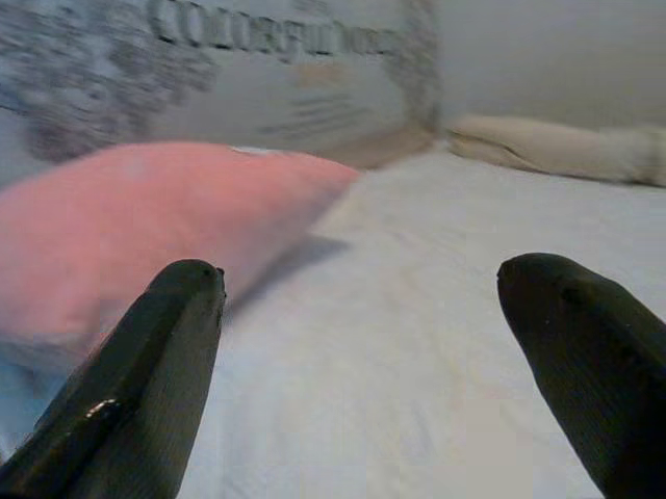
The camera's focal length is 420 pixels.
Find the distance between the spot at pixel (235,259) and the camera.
15.0 inches
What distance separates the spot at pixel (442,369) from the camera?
14.7 inches
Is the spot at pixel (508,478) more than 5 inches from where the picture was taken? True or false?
true
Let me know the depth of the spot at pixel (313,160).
19.3 inches
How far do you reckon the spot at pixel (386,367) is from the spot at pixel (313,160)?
9.7 inches
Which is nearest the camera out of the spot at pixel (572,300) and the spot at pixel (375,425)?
the spot at pixel (572,300)
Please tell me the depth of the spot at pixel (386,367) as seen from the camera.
14.8 inches
